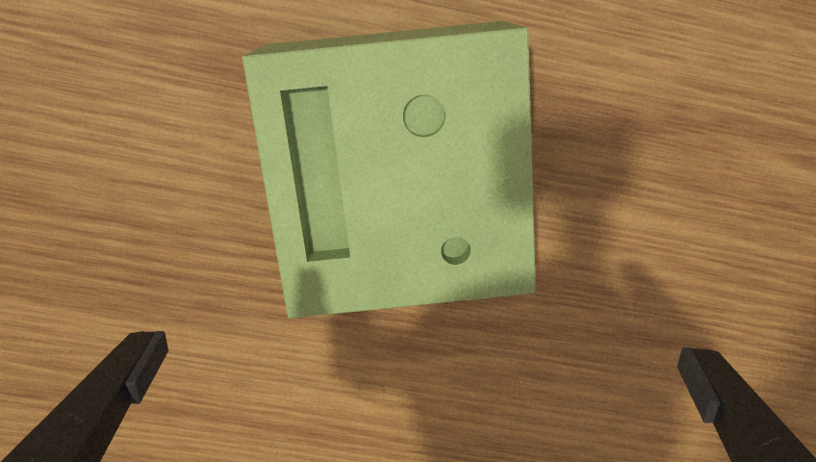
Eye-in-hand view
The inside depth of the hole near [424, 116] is 0.3 cm.
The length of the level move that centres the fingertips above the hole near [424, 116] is 2.6 cm.
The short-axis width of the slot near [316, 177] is 1.4 cm.
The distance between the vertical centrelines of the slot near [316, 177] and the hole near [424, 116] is 3.8 cm.
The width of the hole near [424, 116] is 1.3 cm.
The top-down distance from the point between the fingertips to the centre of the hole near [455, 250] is 2.6 cm.
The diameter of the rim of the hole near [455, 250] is 1.0 cm.
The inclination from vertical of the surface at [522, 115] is 90 degrees.
